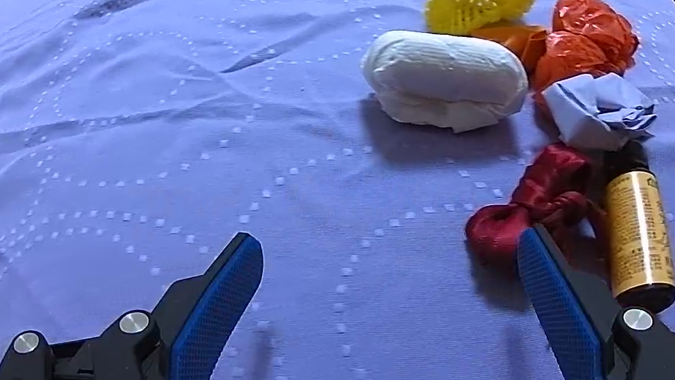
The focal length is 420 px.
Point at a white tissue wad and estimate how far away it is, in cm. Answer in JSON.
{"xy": [460, 84], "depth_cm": 16.3}
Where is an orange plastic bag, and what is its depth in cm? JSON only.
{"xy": [593, 40], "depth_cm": 17.4}
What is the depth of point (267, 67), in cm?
21.4
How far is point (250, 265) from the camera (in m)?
0.11
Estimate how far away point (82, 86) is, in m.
0.20
